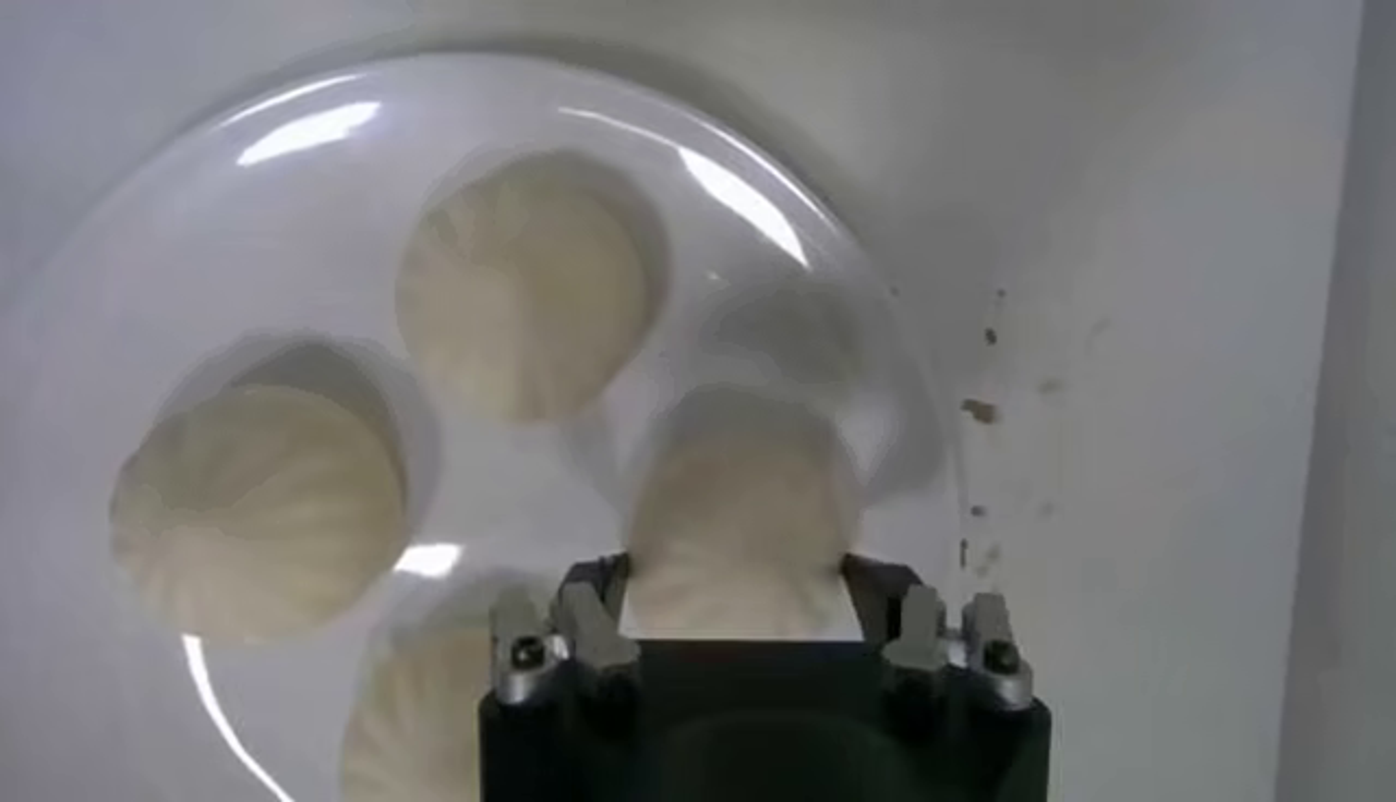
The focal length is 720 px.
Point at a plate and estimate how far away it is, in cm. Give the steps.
Location: (214, 282)
Edge pixels: (300, 84), (481, 605)
Span in the image = sqrt((481 - 300)**2 + (605 - 84)**2) = 552 px
True span ~ 17.6 cm
Depth = focal length * true span / span in the image = 720 * 17.6 / 552 = 23.0 cm
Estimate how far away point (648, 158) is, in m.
0.235
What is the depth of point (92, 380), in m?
0.218
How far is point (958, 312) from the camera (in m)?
0.274
